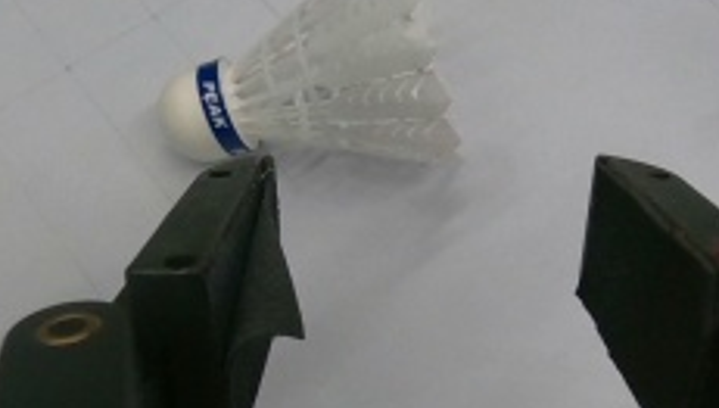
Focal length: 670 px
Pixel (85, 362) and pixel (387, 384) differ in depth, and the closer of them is pixel (85, 362).
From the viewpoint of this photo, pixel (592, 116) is 20.8 centimetres away.
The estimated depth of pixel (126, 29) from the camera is 21.5 centimetres.
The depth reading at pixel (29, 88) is 20.6 centimetres.
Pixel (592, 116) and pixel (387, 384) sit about 10.5 centimetres from each other.
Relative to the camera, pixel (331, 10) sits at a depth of 16.4 centimetres.
